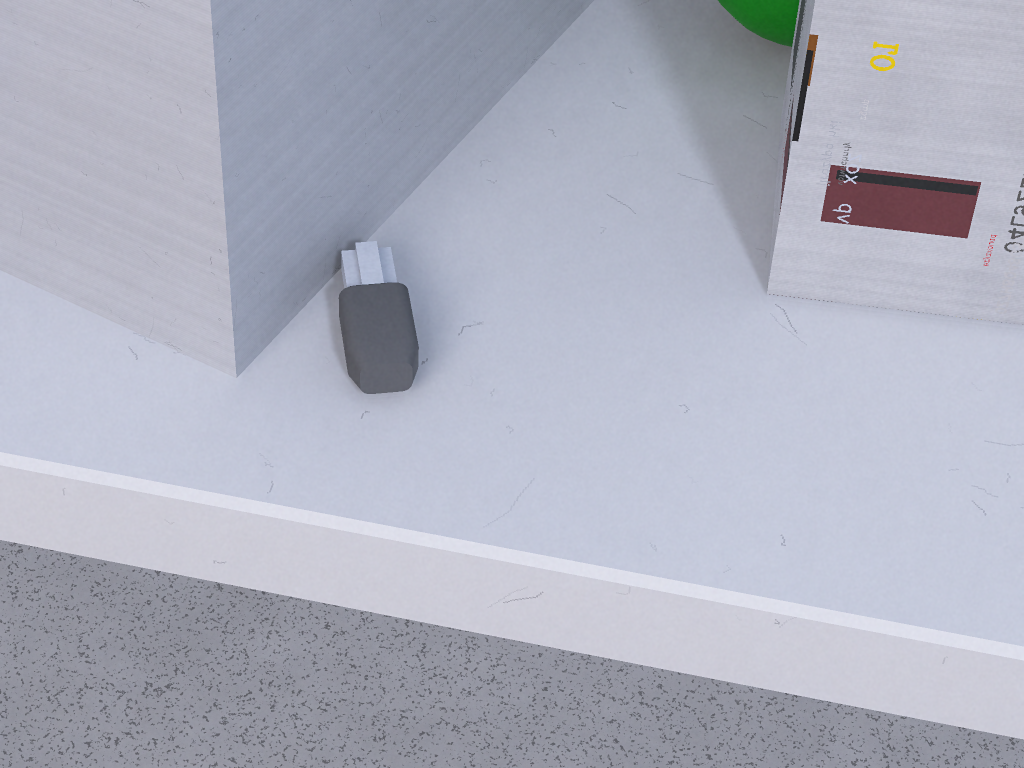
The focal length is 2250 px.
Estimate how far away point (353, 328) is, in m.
0.503
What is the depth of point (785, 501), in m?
0.488
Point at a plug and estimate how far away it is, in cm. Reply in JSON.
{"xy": [376, 321], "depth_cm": 50.4}
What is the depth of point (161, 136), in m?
0.467
